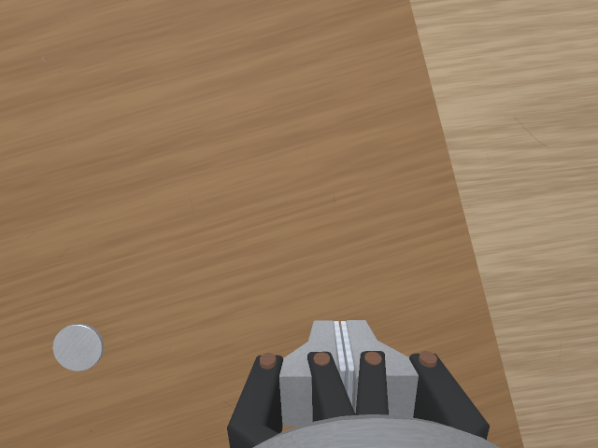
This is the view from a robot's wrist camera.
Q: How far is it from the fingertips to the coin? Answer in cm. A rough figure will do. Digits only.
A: 11
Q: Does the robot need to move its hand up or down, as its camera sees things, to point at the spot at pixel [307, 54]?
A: up
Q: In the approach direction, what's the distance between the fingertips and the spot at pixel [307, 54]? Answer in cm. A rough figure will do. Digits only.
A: 6
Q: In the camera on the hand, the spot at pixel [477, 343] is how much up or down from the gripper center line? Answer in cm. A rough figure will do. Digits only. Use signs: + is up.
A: -2
